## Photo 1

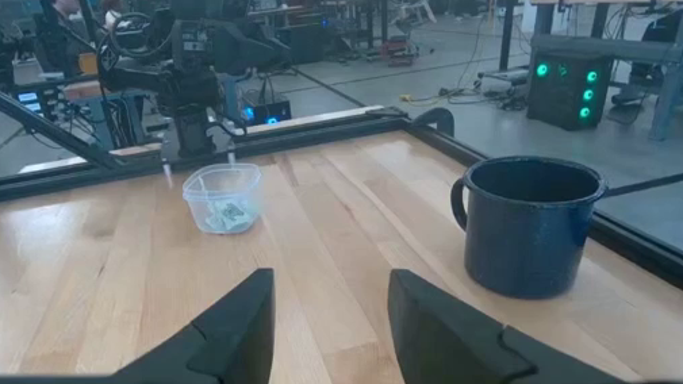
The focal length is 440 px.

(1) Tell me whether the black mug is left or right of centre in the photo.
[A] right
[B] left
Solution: A
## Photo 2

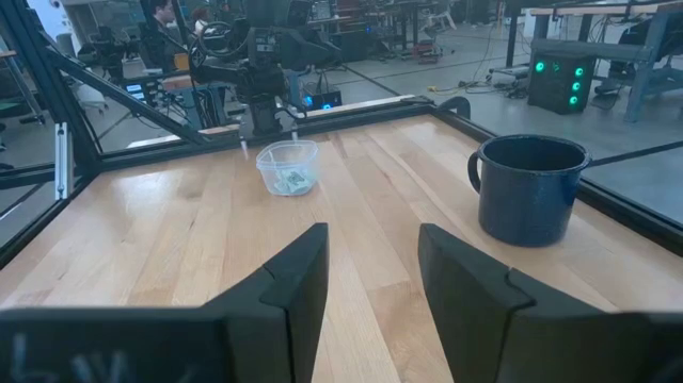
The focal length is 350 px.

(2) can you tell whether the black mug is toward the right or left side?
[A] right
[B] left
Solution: A
